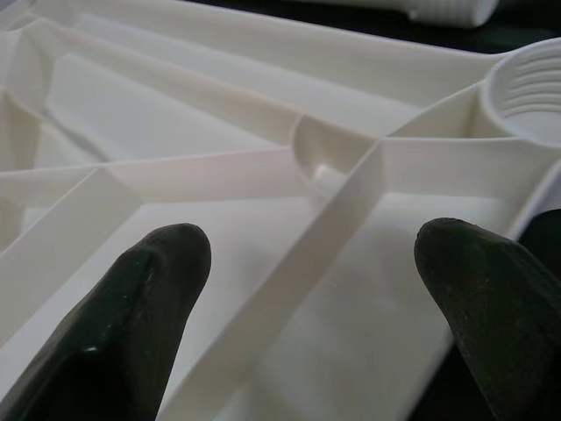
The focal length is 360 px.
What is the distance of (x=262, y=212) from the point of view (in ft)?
0.50

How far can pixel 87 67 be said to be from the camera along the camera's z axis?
11.14 inches

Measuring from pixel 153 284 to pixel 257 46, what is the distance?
0.633 ft

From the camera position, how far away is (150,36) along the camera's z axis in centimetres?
28.9

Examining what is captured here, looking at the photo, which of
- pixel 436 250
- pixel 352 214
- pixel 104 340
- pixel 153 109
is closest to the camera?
pixel 104 340

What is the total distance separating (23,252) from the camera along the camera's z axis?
0.16 metres

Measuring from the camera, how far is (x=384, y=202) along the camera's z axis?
143mm

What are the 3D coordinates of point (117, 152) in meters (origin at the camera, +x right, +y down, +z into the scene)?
(-0.098, -0.034, 0.212)

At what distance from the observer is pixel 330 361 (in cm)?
11.3

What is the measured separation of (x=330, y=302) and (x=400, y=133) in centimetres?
7.4

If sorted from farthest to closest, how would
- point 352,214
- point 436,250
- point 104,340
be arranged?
point 352,214
point 436,250
point 104,340

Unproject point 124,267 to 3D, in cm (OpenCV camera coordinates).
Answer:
(-3.1, 1.1, 6.9)

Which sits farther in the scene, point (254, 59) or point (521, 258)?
point (254, 59)

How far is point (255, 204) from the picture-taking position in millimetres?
156

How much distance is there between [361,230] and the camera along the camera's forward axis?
139 mm

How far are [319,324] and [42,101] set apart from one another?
28.2 cm

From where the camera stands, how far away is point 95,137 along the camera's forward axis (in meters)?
0.23

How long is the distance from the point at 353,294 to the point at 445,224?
0.144ft

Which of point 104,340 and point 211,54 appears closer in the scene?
point 104,340

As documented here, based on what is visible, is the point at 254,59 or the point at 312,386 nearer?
the point at 312,386

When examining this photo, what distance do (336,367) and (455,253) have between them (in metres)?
0.05

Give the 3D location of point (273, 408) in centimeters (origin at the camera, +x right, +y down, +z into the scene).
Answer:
(-0.3, 6.3, 11.3)

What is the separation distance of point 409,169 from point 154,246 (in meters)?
0.10
